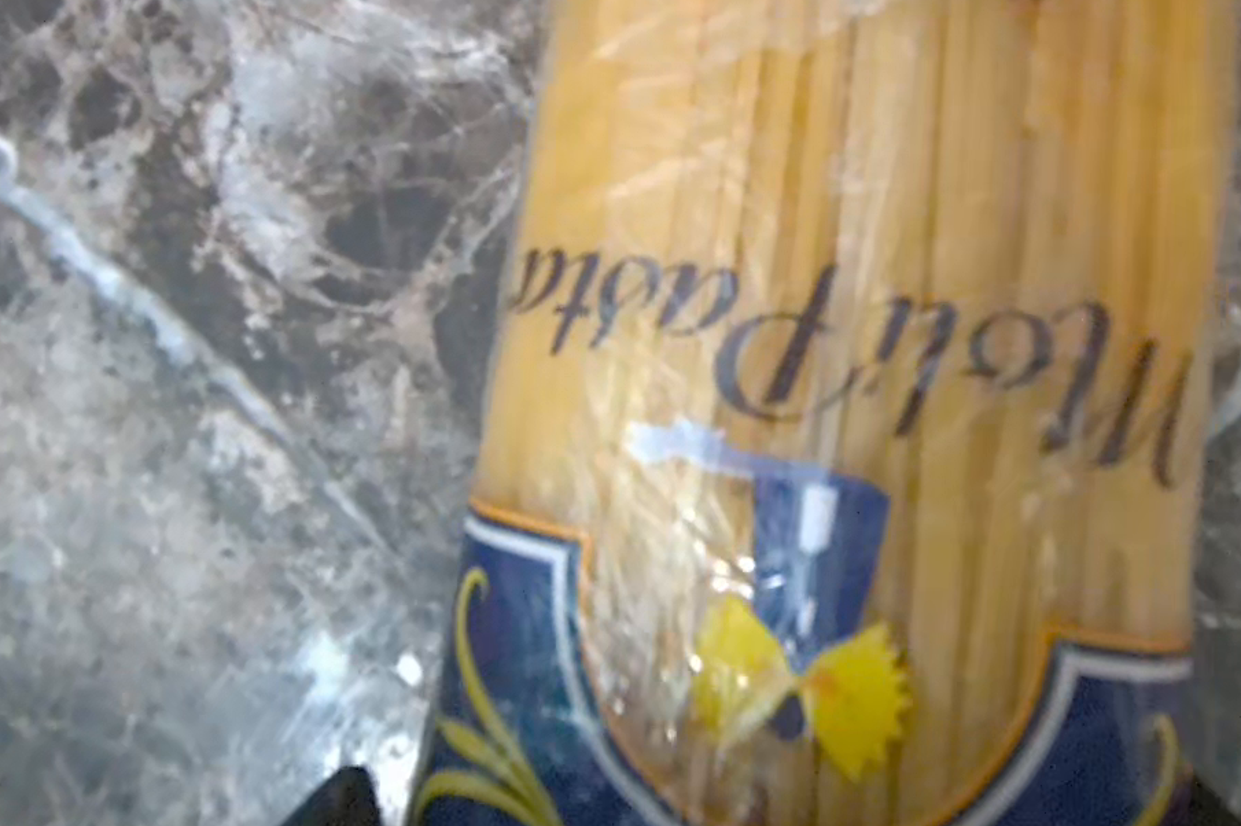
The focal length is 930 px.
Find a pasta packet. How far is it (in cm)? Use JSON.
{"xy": [798, 785], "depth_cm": 6.3}
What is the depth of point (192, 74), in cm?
12.2
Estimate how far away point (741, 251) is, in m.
0.071
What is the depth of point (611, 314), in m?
0.073
